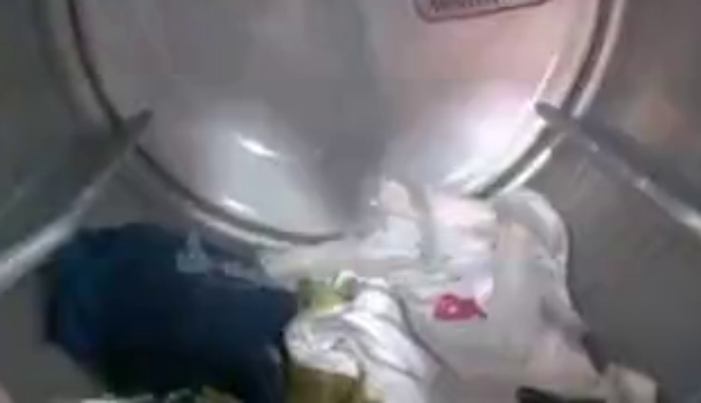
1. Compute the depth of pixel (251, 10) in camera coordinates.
~75.2 cm.
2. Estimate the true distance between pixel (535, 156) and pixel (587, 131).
~7.0 cm.
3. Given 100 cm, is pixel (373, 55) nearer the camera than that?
Yes.
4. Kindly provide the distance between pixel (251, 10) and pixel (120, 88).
~15.4 cm.
